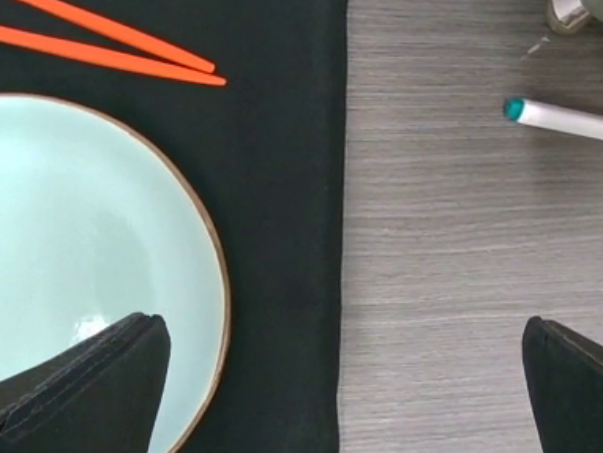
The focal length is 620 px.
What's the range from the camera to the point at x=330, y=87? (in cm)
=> 32.5 cm
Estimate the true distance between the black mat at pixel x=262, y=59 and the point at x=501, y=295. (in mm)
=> 178 mm
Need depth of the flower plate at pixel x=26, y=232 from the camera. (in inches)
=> 12.2 in
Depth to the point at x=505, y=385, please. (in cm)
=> 32.2 cm
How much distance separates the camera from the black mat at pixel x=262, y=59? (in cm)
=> 32.6 cm
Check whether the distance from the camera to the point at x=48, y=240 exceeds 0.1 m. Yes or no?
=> yes
